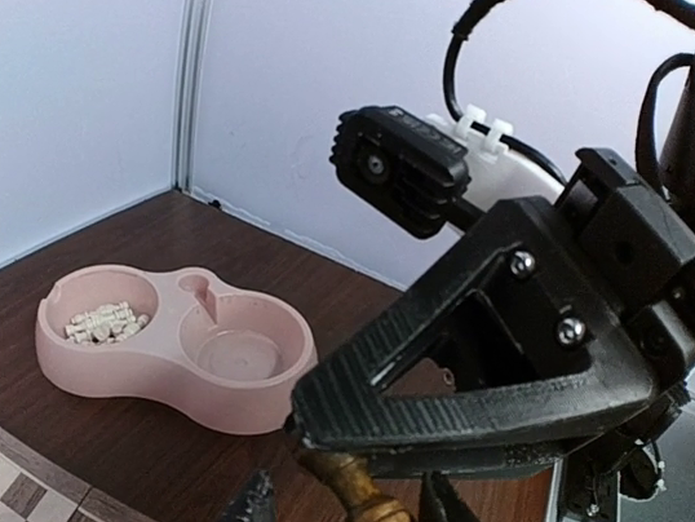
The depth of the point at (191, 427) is 14.1 inches.
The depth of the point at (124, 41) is 21.5 inches.
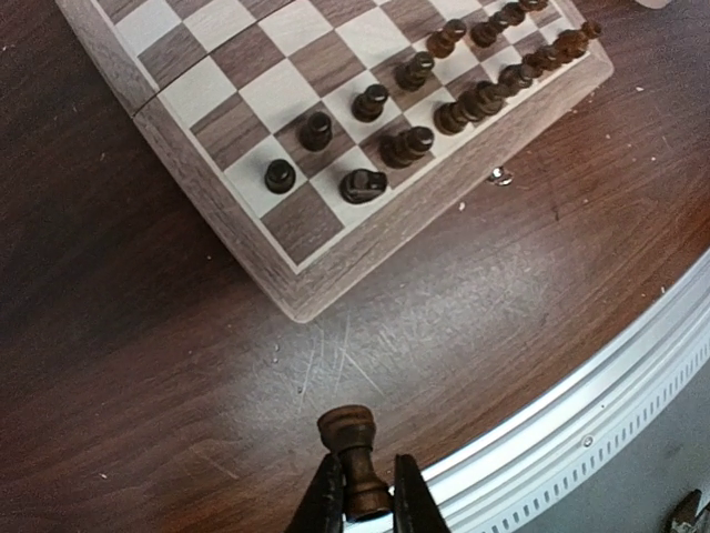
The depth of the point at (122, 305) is 7.4 inches.
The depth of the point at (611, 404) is 10.6 inches.
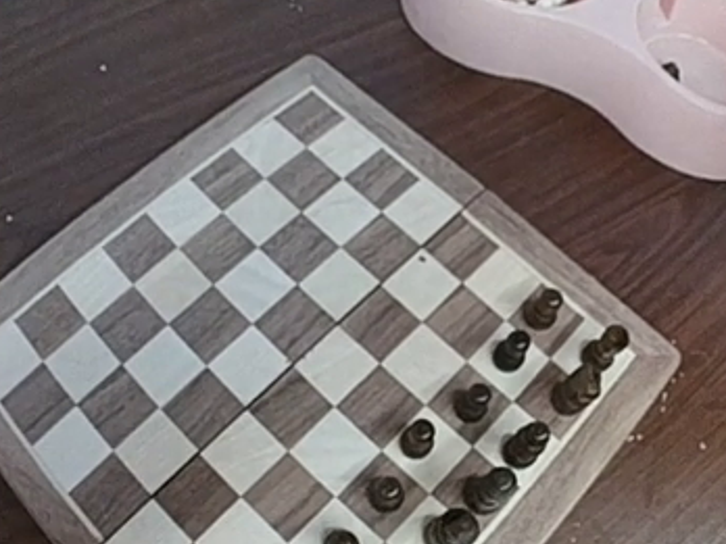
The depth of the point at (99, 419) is 12.5 inches.
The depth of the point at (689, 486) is 13.2 inches.
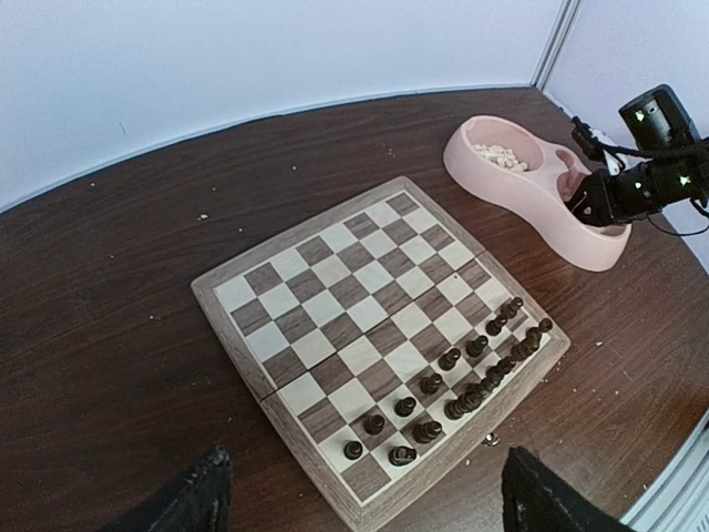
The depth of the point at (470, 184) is 19.2 inches.
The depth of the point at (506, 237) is 18.0 inches.
